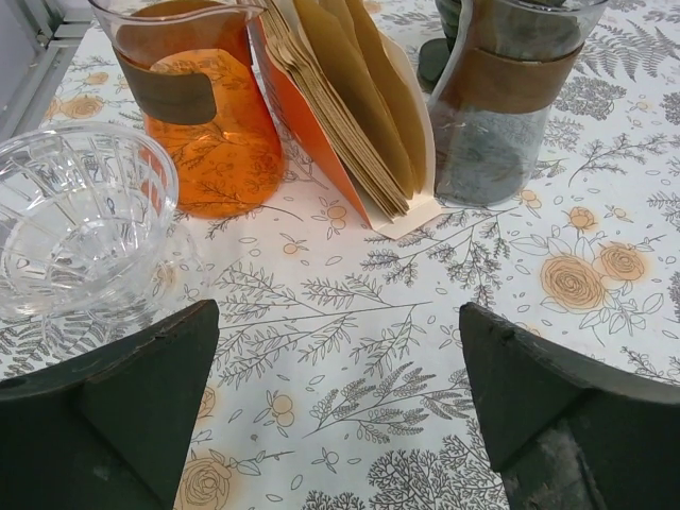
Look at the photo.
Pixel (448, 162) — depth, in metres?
It's about 0.272 metres away.
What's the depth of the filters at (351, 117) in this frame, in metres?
0.240 metres or so.
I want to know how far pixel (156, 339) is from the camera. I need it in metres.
Close to 0.104 metres.
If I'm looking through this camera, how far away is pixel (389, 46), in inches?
Maybe 9.2 inches.
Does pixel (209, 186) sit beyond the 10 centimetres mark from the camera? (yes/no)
Yes.
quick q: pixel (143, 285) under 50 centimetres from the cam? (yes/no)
Yes.
